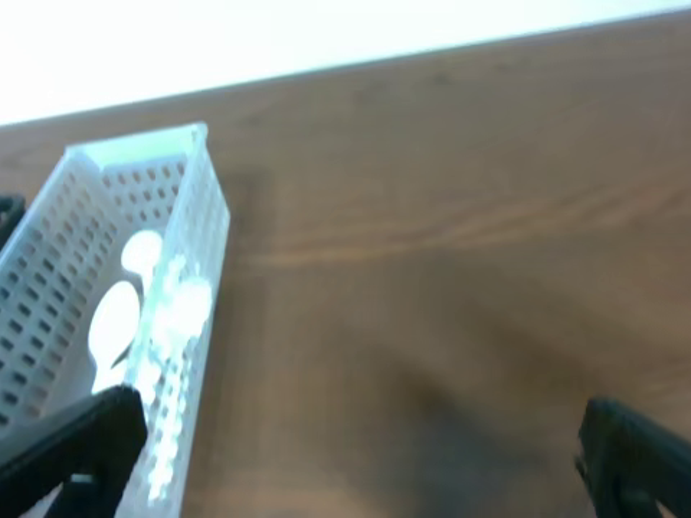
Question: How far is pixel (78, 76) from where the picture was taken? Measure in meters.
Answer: 0.602 m.

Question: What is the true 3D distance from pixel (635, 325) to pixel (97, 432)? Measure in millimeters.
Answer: 312 mm.

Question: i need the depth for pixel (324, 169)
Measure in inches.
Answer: 18.2 in.

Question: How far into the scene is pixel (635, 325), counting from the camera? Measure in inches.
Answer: 11.5 in.

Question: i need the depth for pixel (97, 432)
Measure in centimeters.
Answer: 8.1 cm.

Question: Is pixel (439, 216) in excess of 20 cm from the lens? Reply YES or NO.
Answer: YES.

